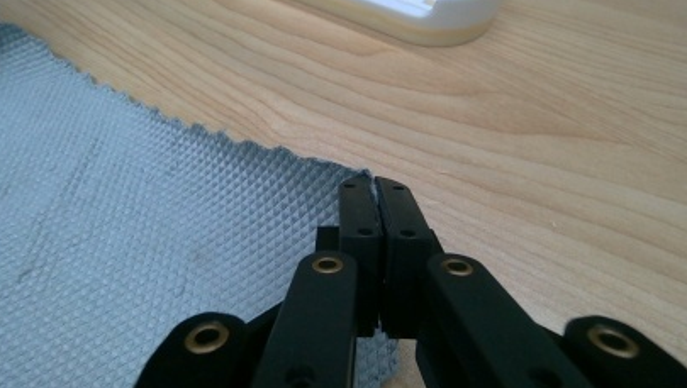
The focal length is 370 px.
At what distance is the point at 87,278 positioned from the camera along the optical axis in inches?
3.92

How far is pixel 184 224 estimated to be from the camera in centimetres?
11.3

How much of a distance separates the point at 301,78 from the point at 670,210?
6.06 inches

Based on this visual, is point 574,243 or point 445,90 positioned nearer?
point 574,243

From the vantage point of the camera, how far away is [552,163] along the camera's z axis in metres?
0.14

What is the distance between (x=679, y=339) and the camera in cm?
10.8

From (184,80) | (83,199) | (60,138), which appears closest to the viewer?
(83,199)

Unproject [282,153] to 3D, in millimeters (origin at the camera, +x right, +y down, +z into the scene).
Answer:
(-21, -14, 128)

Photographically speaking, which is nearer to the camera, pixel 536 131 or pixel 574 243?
pixel 574 243

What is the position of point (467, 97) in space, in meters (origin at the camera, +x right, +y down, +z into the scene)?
(0.055, -0.043, 0.163)

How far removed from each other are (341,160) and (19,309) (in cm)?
10.7

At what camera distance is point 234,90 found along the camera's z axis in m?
0.17

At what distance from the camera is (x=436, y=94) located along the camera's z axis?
164mm

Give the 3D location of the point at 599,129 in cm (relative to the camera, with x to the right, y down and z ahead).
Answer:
(10.6, -2.7, 15.2)

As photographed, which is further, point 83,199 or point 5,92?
point 5,92

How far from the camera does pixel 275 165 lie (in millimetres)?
124

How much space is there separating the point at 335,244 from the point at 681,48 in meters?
0.21

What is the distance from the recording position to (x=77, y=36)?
0.627 ft

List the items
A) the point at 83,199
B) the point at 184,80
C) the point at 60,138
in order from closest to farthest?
the point at 83,199 → the point at 60,138 → the point at 184,80

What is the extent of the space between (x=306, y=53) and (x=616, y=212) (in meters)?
0.15

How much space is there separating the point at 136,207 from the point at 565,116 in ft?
0.56

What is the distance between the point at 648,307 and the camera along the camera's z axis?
0.11 meters

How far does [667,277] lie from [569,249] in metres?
0.03
